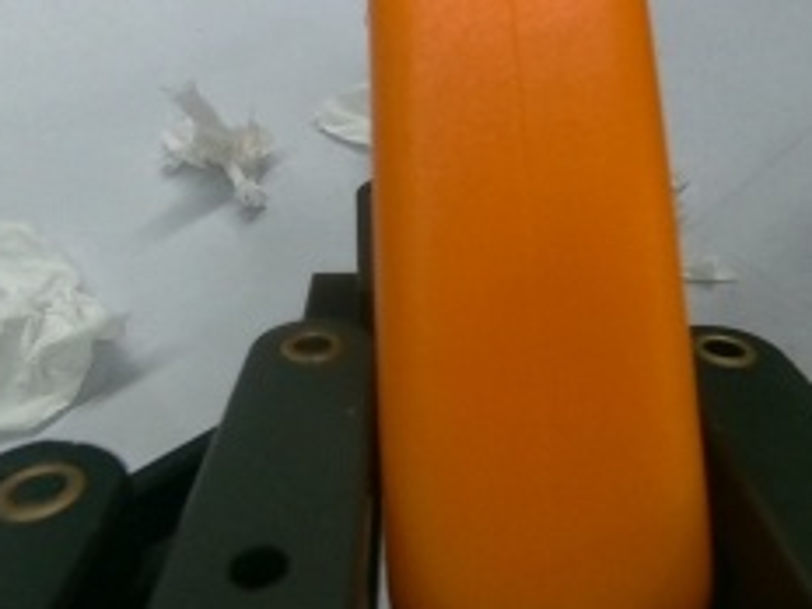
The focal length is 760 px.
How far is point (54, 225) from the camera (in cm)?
23.4
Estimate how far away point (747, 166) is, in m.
0.279
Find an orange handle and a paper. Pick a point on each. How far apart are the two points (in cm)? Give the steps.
Orange handle: at (544, 491), depth: about 6.5 cm
Paper: at (40, 327), depth: about 19.8 cm
Gap in the image plane: about 11.1 cm
Depth gap = 19.8 - 6.5 = 13.3 cm
Total distance = sqrt(gap in the image plane^2 + depth gap^2) = sqrt(11.1^2 + 13.3^2) = 17.3 cm
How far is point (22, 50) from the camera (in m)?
0.292
